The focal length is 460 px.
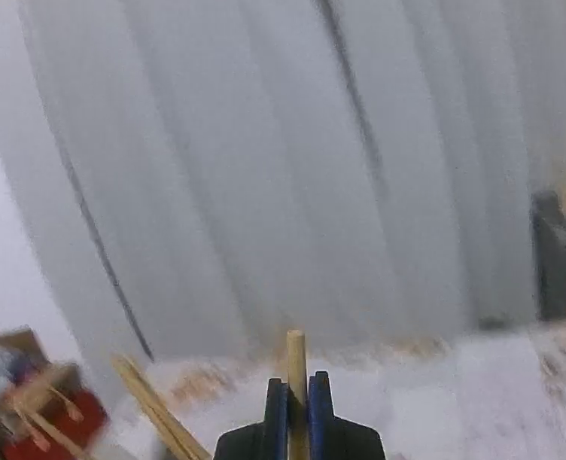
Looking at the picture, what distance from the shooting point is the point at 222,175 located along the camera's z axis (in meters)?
1.320

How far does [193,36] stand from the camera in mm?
1213

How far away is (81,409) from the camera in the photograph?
124.6cm

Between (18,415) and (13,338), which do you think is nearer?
(18,415)

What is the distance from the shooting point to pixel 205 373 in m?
0.697

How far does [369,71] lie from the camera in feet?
3.598

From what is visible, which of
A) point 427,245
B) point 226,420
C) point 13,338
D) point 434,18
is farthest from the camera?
point 13,338

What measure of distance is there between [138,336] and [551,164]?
1.433 m

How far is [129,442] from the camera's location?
569 mm

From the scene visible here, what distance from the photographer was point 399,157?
115.0 cm

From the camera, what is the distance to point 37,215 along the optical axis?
4.092ft

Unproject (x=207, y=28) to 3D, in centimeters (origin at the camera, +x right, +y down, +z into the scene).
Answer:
(-21.0, -56.4, 119.5)

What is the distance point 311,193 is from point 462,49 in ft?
1.839

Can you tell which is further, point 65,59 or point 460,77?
point 65,59

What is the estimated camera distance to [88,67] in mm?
1312

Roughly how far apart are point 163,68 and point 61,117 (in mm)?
410

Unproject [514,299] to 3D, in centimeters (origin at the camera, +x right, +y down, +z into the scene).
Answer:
(67.1, 18.9, 121.6)

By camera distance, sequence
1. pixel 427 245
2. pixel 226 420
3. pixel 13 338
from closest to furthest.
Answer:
1. pixel 226 420
2. pixel 427 245
3. pixel 13 338

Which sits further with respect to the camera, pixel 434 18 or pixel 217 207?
pixel 217 207

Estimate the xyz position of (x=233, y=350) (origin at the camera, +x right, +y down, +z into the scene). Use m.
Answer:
(-0.166, 0.399, 1.506)

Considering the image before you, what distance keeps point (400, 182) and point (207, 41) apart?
65.1 centimetres

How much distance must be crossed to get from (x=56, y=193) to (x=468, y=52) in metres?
1.256

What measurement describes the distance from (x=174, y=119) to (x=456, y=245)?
867 mm
